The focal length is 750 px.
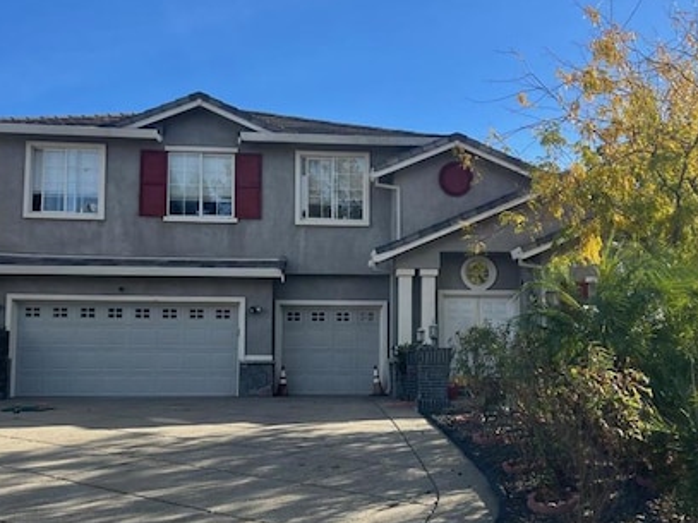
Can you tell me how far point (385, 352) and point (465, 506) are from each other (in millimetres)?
10658

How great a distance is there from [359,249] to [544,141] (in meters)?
8.23

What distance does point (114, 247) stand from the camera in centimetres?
1729

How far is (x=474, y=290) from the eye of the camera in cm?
1623

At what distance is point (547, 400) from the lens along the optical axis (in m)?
5.61

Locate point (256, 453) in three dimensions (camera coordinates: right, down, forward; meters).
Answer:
(-1.12, 2.33, 8.94)

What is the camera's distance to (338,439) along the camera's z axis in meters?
9.79

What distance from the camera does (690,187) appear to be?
8.62m

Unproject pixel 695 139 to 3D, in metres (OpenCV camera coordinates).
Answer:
(3.91, -1.37, 8.45)

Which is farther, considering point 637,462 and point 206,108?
point 206,108

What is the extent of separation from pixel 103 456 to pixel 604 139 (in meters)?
7.18

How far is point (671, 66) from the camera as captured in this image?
28.7 ft

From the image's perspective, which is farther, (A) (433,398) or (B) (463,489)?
(A) (433,398)

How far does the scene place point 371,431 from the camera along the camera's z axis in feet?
34.5

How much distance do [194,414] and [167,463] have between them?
14.9 feet

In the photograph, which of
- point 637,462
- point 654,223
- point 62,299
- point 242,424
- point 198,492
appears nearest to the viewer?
point 637,462

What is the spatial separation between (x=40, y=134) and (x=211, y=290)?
5170mm

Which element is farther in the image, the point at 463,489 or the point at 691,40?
the point at 691,40

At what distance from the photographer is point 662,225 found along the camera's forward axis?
862cm

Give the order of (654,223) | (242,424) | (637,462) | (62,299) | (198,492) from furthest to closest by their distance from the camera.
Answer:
(62,299) → (242,424) → (654,223) → (198,492) → (637,462)

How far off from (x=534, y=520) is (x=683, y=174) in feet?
15.2

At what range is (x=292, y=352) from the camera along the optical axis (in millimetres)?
17473

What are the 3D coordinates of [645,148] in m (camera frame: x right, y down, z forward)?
(3.46, -1.31, 8.75)
